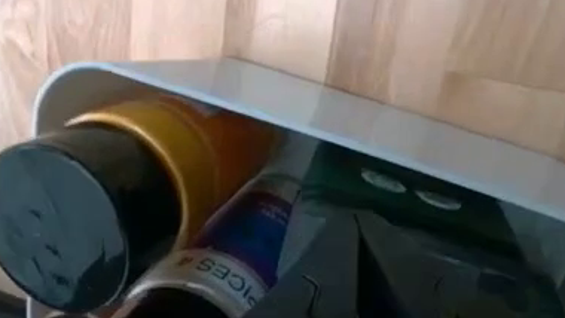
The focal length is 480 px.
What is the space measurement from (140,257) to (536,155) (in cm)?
14.2

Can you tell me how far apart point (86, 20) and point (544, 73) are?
199 mm

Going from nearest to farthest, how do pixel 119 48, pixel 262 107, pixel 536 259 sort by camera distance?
pixel 262 107
pixel 536 259
pixel 119 48

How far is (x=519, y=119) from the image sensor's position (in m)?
0.18

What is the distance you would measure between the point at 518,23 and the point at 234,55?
0.11 m

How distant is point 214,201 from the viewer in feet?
0.48

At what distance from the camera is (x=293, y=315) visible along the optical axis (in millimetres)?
61

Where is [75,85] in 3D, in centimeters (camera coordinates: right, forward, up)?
(-6.1, 14.5, 2.2)

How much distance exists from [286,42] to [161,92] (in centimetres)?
7.0

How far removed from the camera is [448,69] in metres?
0.18

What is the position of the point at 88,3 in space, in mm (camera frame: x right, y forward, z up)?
(-90, 225, 72)

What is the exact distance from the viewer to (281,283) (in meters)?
0.07

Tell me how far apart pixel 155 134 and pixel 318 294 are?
79mm

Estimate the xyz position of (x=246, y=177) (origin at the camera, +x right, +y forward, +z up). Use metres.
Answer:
(-0.013, 0.170, -0.006)

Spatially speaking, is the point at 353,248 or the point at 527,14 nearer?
the point at 353,248

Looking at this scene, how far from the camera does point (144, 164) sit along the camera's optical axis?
123mm

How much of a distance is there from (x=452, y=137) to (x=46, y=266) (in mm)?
126

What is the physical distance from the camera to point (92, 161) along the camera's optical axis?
11.2 cm

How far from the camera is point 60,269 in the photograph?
0.12 m

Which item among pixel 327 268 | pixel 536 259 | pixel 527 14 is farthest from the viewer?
pixel 536 259

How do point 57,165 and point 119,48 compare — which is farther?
point 119,48

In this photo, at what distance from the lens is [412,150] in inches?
4.99
